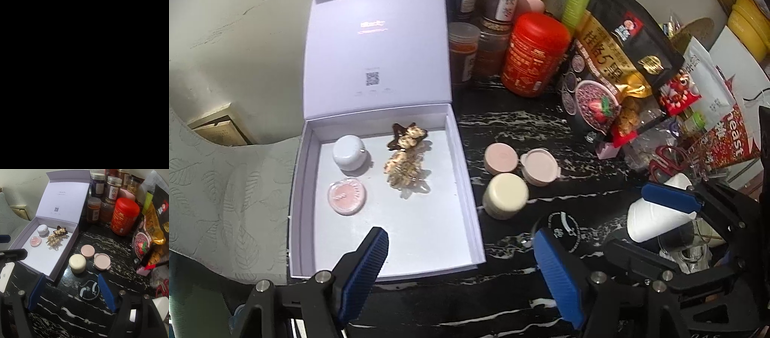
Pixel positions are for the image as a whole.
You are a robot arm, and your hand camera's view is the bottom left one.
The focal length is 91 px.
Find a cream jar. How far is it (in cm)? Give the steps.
Location: (77, 263)
Opposite edges: (74, 254), (81, 273)
Apparent span = √((81 - 74)² + (273 - 254)²) = 20 px
Actual span ≈ 6.5 cm
Depth = focal length · actual span / apparent span = 91 · 6.5 / 20 = 29.6 cm
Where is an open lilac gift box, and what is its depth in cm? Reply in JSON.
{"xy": [57, 266], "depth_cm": 28.3}
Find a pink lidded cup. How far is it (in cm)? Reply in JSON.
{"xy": [102, 261], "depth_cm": 29.9}
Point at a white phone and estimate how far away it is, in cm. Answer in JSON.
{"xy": [5, 276], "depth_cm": 30.6}
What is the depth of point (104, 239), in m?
0.37
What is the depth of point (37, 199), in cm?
66.9
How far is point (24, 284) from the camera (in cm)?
29.3
